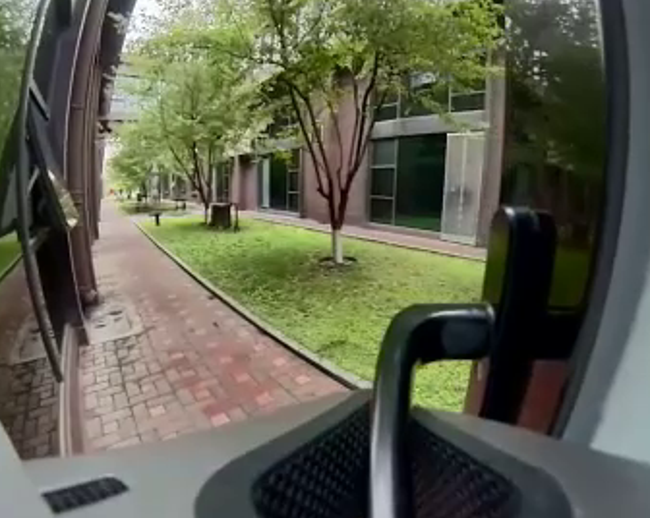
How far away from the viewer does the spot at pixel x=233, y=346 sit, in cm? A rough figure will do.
231 cm
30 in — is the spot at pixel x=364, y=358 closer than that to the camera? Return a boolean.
False
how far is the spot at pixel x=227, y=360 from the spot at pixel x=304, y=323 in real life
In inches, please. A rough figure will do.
29 in
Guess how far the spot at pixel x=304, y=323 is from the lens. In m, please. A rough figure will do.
2.60 m
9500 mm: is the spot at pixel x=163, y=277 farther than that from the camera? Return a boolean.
False
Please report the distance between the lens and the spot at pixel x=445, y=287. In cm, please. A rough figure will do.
336 cm
